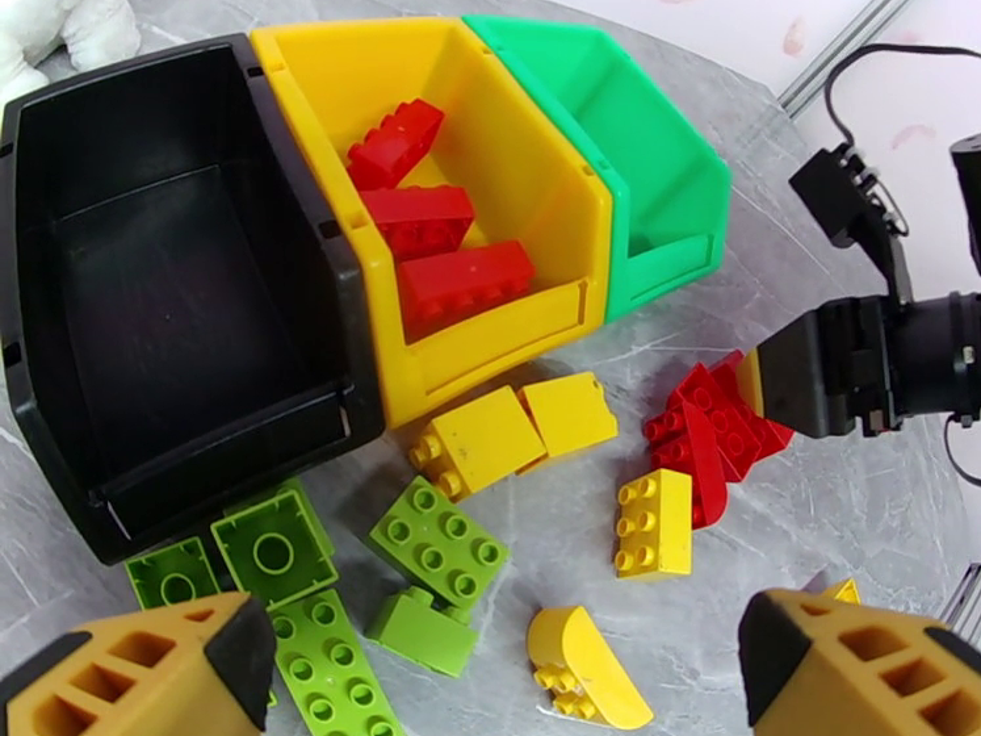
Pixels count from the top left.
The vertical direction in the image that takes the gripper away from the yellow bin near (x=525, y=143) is down.
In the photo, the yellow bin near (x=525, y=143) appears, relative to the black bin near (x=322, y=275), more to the right.
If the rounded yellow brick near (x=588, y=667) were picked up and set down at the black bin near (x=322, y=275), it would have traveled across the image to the left.
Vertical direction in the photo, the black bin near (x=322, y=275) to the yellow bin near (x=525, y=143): up.
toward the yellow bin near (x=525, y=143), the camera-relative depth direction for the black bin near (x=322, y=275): farther
